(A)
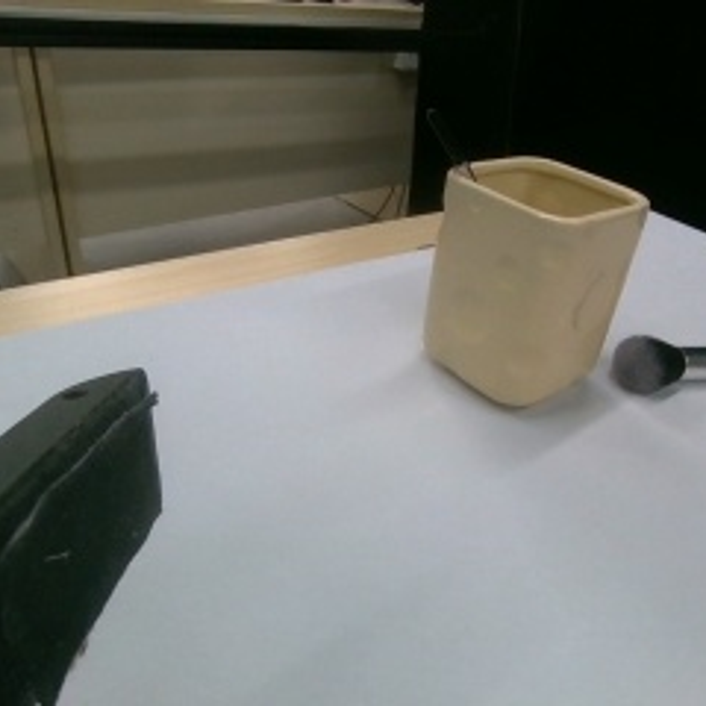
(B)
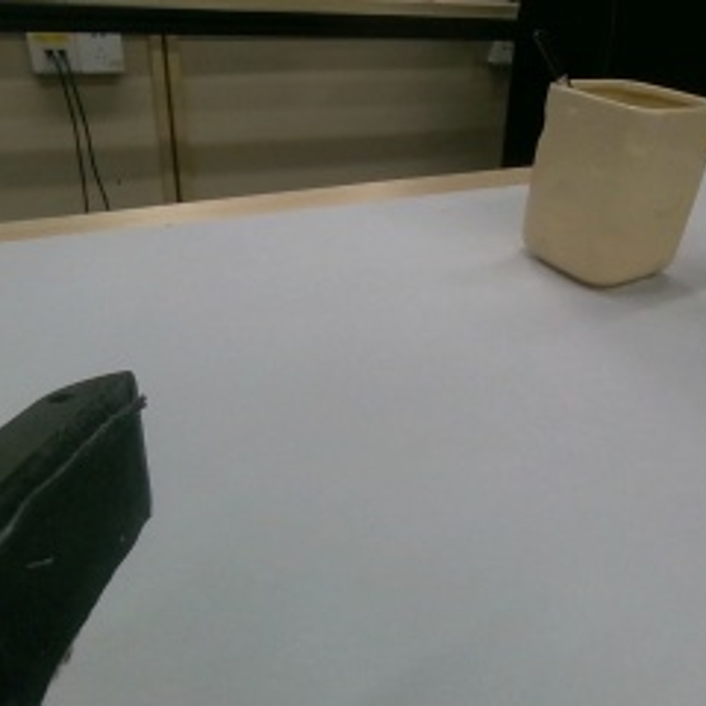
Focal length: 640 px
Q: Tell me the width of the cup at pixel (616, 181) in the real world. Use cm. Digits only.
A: 9.9
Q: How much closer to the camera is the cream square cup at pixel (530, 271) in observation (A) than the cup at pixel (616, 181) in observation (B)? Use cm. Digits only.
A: 6.6
